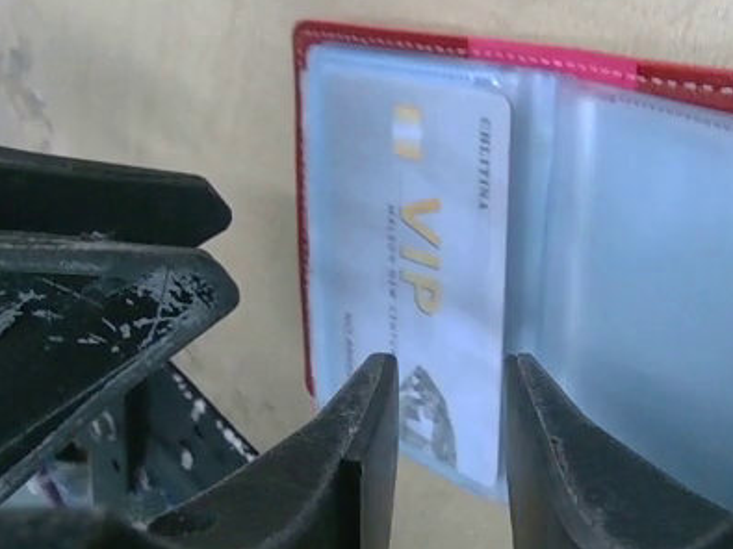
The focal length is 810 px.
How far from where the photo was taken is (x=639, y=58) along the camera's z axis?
5.31 inches

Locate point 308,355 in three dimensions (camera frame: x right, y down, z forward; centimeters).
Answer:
(-1.5, 2.3, 22.9)

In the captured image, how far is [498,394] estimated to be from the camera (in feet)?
0.554

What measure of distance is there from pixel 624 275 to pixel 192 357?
0.679ft

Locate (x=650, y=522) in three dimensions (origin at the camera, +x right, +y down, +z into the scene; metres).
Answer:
(0.026, 0.023, 0.071)

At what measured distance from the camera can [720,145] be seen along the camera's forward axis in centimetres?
11.4

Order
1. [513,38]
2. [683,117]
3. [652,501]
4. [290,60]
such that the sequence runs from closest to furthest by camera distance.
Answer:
[652,501], [683,117], [513,38], [290,60]

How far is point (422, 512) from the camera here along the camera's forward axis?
22.1cm

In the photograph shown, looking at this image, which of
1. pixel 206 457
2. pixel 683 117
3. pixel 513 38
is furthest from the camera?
pixel 206 457

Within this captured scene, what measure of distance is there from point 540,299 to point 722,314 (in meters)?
0.041

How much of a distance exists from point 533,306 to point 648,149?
4.2 cm

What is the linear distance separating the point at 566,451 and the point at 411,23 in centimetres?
11.3

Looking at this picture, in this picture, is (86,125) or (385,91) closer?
(385,91)

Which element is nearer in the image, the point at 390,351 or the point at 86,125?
the point at 390,351

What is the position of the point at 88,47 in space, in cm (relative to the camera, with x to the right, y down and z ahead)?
(-9.9, -8.2, 30.5)

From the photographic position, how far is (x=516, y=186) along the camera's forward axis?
151 mm

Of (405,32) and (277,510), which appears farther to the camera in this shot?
(405,32)

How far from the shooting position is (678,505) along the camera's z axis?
76mm

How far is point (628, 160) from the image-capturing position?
129 mm

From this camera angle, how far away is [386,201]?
18.0 centimetres

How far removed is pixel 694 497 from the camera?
0.078 m

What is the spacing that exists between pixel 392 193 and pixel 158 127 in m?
0.131
